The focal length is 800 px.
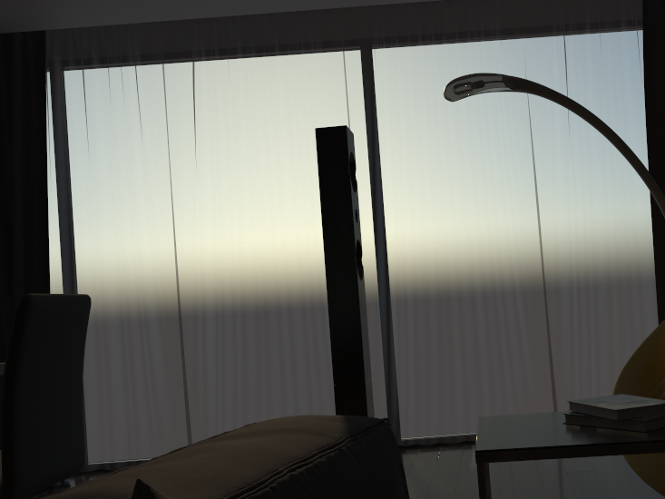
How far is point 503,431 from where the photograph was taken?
1710 millimetres

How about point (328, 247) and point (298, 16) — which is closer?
point (328, 247)

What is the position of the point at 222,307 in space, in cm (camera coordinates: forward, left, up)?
(486, 65, -35)

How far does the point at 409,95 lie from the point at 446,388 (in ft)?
5.87

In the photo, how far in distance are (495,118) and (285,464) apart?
13.0ft

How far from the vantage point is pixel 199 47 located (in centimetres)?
501

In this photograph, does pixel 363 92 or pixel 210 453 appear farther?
pixel 363 92

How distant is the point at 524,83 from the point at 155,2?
80.6 inches

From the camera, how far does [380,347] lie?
15.7 feet

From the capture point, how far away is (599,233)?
4.68 m

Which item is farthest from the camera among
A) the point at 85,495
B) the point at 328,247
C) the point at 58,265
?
the point at 58,265

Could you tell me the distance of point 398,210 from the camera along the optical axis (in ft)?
15.8

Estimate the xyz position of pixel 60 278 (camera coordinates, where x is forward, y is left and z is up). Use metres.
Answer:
(4.96, 1.60, -0.18)

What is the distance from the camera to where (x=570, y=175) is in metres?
4.67

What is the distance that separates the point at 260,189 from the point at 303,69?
2.55 feet

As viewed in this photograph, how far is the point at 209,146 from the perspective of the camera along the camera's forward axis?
4.97 m

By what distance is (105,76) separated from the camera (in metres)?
5.08

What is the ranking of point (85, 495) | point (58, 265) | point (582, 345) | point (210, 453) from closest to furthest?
1. point (85, 495)
2. point (210, 453)
3. point (582, 345)
4. point (58, 265)

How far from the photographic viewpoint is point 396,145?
4835 millimetres

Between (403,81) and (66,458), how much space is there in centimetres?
318

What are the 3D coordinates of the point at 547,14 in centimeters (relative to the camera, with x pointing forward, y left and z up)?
(481, -131, 143)

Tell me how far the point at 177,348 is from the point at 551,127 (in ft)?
8.61

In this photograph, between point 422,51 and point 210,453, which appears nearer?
point 210,453
